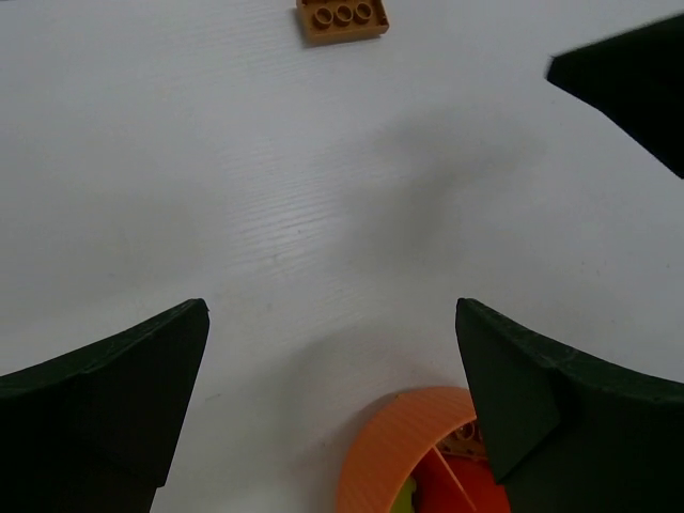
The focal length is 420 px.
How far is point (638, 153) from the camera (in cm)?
39.1
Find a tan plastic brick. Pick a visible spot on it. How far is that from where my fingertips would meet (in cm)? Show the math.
Where the fingertips would meet: pixel (328, 308), depth ≈ 14.9 cm
Tan plastic brick: pixel (328, 20), depth ≈ 30.4 cm
Forward = object depth − fingertip depth = 30.4 − 14.9 = 15.5 cm
Right of the fingertips ≈ -0.6 cm
Down from the fingertips ≈ -19.3 cm
Straight-line distance = √(forward² + right² + down²) = √(15.5² + (-0.6)² + (-19.3)²) = 24.8 cm
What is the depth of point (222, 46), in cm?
28.6
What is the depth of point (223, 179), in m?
0.279
